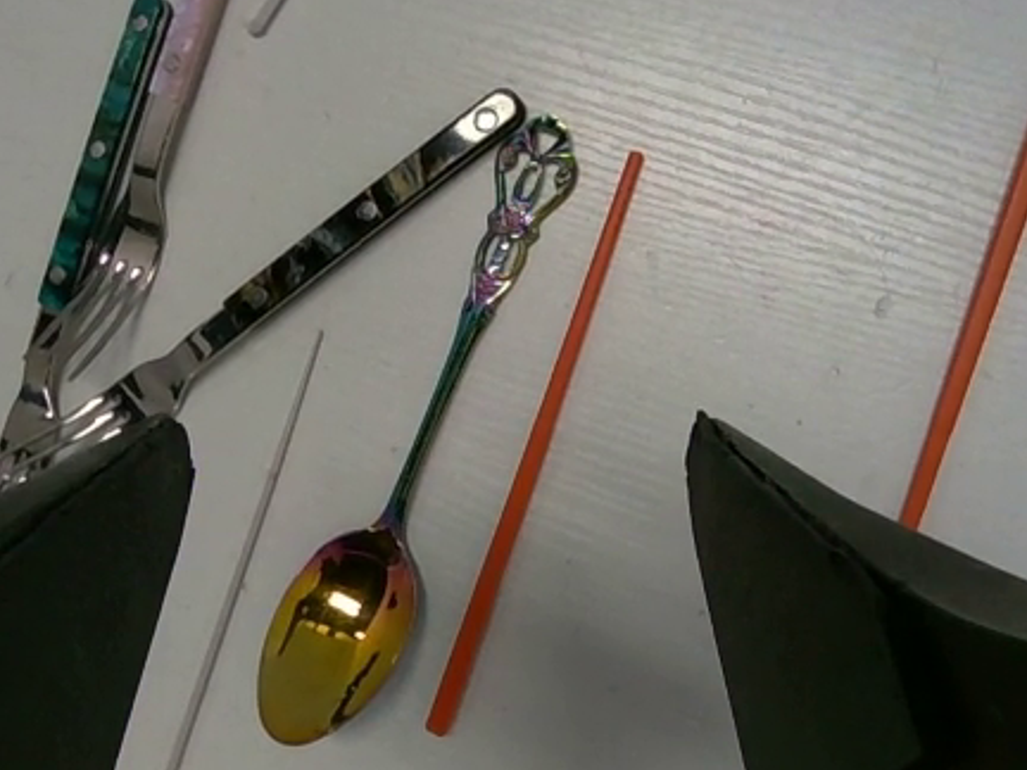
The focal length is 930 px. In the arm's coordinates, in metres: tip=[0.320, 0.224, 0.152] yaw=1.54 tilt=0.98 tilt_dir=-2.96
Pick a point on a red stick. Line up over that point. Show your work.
Red stick: at (533, 443)
Where the gripper would land: (593, 420)
Offset right in the picture ≈ -0.018 m
Offset up in the picture ≈ -0.007 m
Picture right, in the arm's axes = (cos(yaw), sin(yaw)) = (cos(1.54), sin(1.54)) = (0.031, 1.000)
Picture up, in the arm's axes = (-sin(yaw), cos(yaw)) = (-1.000, 0.031)
Move = offset right × picture right + offset up × picture up = -0.018 × (0.031, 1.000) + (-0.007) × (-1.000, 0.031) = (0.006, -0.018) m
New position = tip + move = (0.320, 0.224) + (0.006, -0.018) = (0.326, 0.206) m
Distance to move = √(0.006² + (-0.018)²) = 0.019 m
Lined up already (within 0.02 m)? 0.019 < 0.02, so yes
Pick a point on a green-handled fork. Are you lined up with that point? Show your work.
Green-handled fork: at (96, 184)
Where the gripper would land: (593, 420)
Offset right in the picture ≈ -0.170 m
Offset up in the picture ≈ 0.080 m
Picture right, in the arm's axes = (cos(yaw), sin(yaw)) = (cos(1.54), sin(1.54)) = (0.031, 1.000)
Picture up, in the arm's axes = (-sin(yaw), cos(yaw)) = (-1.000, 0.031)
Move = offset right × picture right + offset up × picture up = -0.170 × (0.031, 1.000) + 0.080 × (-1.000, 0.031) = (-0.085, -0.168) m
New position = tip + move = (0.320, 0.224) + (-0.085, -0.168) = (0.235, 0.056) m
Distance to move = √((-0.085)² + (-0.168)²) = 0.188 m
Lined up (within 0.02 m)? 0.188 ≥ 0.02, so no
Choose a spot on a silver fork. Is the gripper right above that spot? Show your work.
Silver fork: at (284, 264)
Where the gripper would land: (593, 420)
Offset right in the picture ≈ -0.097 m
Offset up in the picture ≈ 0.049 m
Picture right, in the arm's axes = (cos(yaw), sin(yaw)) = (cos(1.54), sin(1.54)) = (0.031, 1.000)
Picture up, in the arm's axes = (-sin(yaw), cos(yaw)) = (-1.000, 0.031)
Move = offset right × picture right + offset up × picture up = -0.097 × (0.031, 1.000) + 0.049 × (-1.000, 0.031) = (-0.052, -0.095) m
New position = tip + move = (0.320, 0.224) + (-0.052, -0.095) = (0.268, 0.129) m
Distance to move = √((-0.052)² + (-0.095)²) = 0.108 m
Lined up (within 0.02 m)? 0.108 ≥ 0.02, so no
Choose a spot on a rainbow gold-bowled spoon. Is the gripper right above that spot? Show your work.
Rainbow gold-bowled spoon: at (345, 630)
Where the gripper would land: (593, 420)
Offset right in the picture ≈ -0.068 m
Offset up in the picture ≈ -0.061 m
Picture right, in the arm's axes = (cos(yaw), sin(yaw)) = (cos(1.54), sin(1.54)) = (0.031, 1.000)
Picture up, in the arm's axes = (-sin(yaw), cos(yaw)) = (-1.000, 0.031)
Move = offset right × picture right + offset up × picture up = -0.068 × (0.031, 1.000) + (-0.061) × (-1.000, 0.031) = (0.059, -0.070) m
New position = tip + move = (0.320, 0.224) + (0.059, -0.070) = (0.379, 0.154) m
Distance to move = √(0.059² + (-0.070)²) = 0.092 m
Lined up (within 0.02 m)? 0.092 ≥ 0.02, so no
